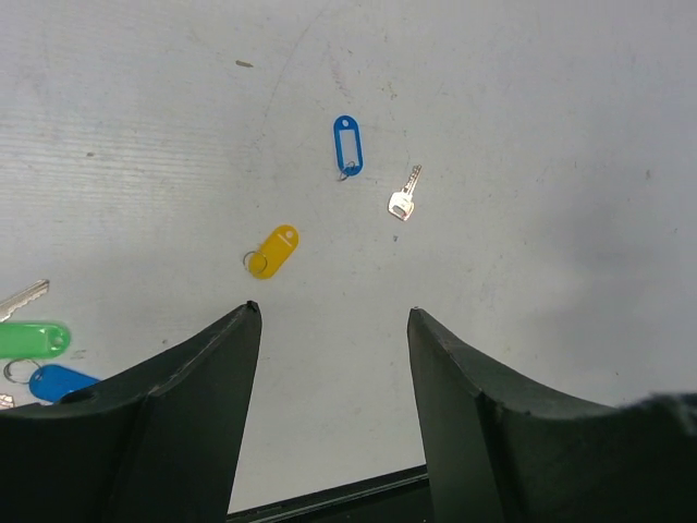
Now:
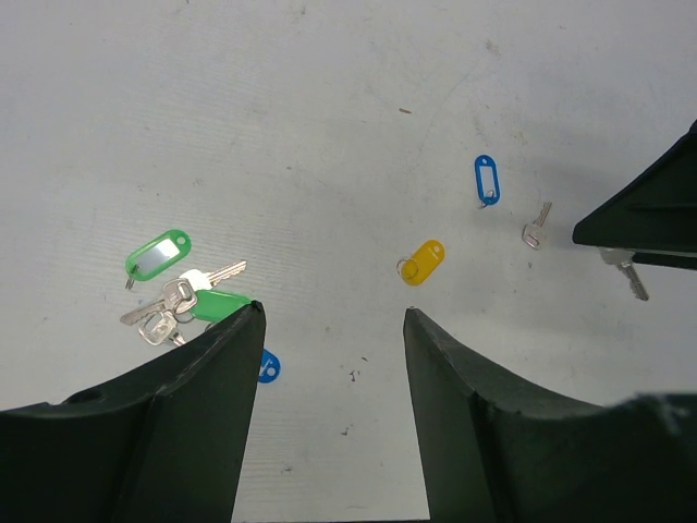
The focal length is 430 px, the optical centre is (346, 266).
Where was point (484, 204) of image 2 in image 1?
[344, 175]
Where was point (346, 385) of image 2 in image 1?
hidden
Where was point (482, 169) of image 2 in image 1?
[343, 133]
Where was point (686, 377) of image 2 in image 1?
[539, 325]
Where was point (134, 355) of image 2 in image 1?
out of view
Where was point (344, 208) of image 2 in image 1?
[172, 199]
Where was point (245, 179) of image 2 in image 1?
[28, 175]
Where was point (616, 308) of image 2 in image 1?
[482, 271]
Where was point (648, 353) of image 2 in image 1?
[508, 309]
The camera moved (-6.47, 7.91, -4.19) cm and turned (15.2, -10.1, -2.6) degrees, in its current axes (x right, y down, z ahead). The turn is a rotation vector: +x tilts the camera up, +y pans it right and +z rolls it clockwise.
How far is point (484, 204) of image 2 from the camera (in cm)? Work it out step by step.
Match in image 1: (344, 175)
Lens distortion: small
With the camera's turn undone = (344, 175) rotated by (-15.2, 10.1, 2.6) degrees = (422, 292)
Parallax in y = 292 - 204 = 88 px
Pixels from centre = 292 - 266 = 26 px
Depth = (focal length * move down - pixels from centre * move ahead) / parallax = (430 * 7.91 - 26 * (-4.19)) / 88 = (3401.3 - (-108.94)) / 88 = 3510.24 / 88 = 39.9 cm
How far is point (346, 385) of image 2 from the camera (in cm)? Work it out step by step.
Match in image 1: hidden, so can't triangulate
Depth ~ 33.7 cm
